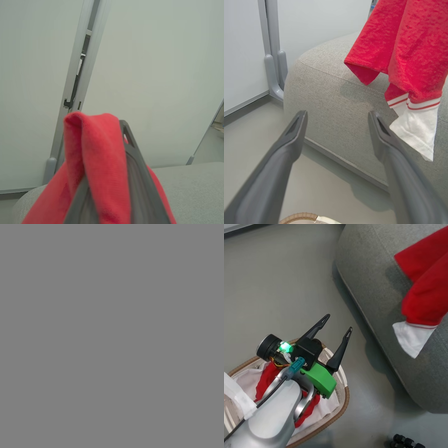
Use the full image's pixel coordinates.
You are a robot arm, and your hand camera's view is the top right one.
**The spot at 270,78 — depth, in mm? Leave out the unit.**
603

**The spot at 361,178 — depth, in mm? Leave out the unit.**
472

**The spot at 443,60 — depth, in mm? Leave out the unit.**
199

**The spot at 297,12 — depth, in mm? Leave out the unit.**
587

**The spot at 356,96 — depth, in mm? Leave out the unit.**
316

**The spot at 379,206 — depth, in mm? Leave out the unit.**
415

